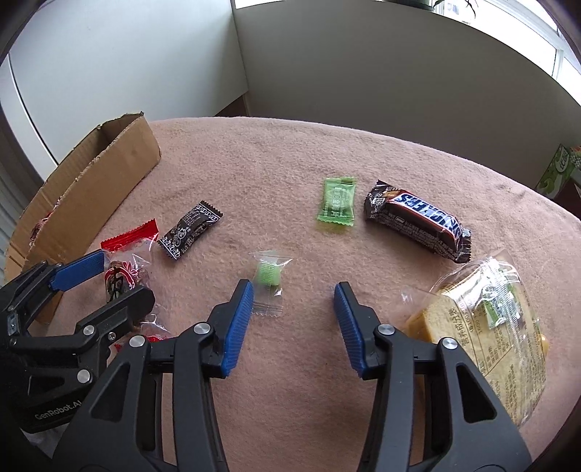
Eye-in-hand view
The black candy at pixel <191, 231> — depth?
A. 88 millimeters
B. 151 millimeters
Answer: B
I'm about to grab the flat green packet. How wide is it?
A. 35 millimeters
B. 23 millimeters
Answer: B
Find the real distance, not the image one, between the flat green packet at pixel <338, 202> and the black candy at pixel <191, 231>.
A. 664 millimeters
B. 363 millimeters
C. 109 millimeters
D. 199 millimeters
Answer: C
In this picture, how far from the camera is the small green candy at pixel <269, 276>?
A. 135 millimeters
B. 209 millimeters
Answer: A
